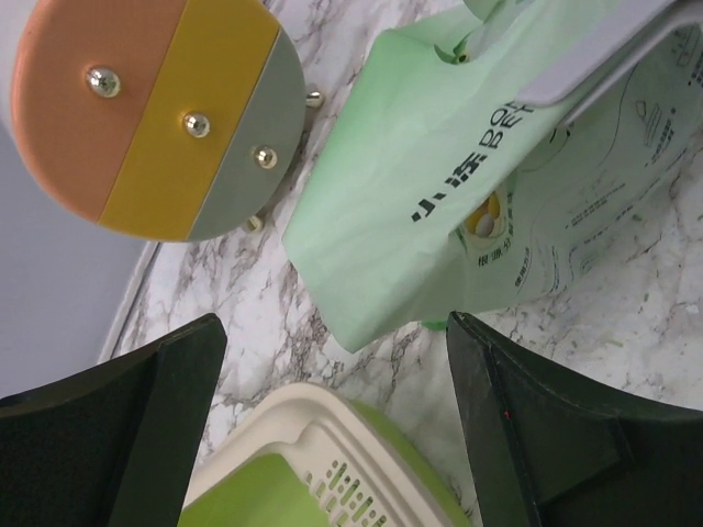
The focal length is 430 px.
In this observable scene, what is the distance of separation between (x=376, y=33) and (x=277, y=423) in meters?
0.380

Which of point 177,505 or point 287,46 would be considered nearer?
point 177,505

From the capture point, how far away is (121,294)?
654 millimetres

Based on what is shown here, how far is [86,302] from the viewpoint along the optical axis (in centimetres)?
62.3

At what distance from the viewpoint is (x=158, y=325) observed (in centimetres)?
59.5

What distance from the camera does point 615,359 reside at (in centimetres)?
28.3

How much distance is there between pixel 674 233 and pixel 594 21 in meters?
0.183

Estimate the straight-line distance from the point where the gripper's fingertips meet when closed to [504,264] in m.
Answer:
0.076

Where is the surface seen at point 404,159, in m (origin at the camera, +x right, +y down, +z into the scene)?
(0.020, -0.045, 0.178)

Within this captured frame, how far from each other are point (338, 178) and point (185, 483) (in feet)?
0.410

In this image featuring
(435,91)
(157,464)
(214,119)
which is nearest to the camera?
(157,464)

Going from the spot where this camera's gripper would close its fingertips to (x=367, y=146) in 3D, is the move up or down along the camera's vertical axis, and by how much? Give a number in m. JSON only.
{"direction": "up", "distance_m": 0.071}

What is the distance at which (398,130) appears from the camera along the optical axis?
18.2cm

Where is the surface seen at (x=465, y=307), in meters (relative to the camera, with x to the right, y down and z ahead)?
(0.045, 0.016, 0.178)

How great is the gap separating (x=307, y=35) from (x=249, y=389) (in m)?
0.408

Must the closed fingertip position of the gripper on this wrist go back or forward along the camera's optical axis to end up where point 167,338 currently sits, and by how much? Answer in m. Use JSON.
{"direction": "back", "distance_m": 0.035}

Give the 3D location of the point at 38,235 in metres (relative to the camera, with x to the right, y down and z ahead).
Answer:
(-0.398, -0.043, 0.536)

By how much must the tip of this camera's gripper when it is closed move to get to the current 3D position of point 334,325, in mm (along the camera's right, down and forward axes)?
(0, 2, 6)

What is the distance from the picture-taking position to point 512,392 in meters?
0.091

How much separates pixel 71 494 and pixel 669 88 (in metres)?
0.273

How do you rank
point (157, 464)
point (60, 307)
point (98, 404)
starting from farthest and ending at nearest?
point (60, 307)
point (157, 464)
point (98, 404)

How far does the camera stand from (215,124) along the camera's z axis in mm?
375

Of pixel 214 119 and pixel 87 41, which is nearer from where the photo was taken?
pixel 87 41

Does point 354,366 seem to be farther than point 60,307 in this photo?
No

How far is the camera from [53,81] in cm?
28.6

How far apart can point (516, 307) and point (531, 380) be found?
253 millimetres

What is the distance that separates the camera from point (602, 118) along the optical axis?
0.197 meters
